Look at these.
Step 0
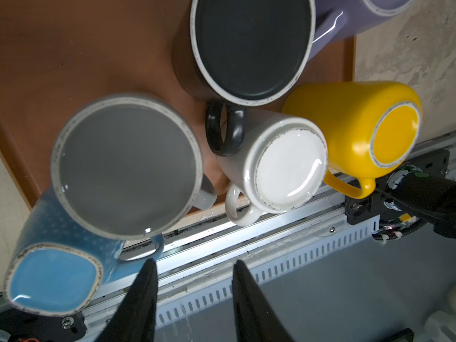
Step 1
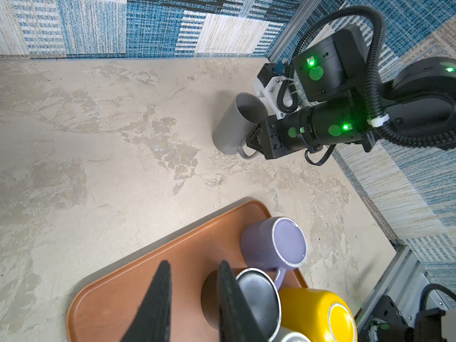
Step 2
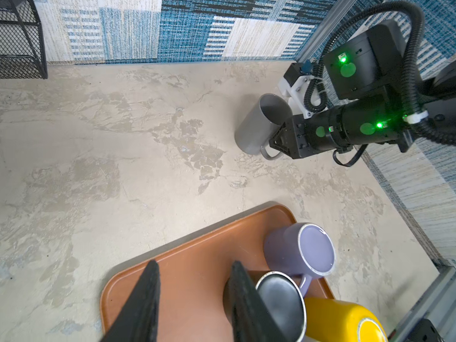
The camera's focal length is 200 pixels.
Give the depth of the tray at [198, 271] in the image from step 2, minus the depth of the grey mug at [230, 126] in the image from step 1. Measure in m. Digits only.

-0.077

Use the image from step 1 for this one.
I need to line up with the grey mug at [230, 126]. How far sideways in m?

right 0.066

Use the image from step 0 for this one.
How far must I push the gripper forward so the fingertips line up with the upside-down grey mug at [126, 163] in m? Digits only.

0.030

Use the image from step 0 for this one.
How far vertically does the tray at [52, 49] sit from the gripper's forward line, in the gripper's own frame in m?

up 0.090

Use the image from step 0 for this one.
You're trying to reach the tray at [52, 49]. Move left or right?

left

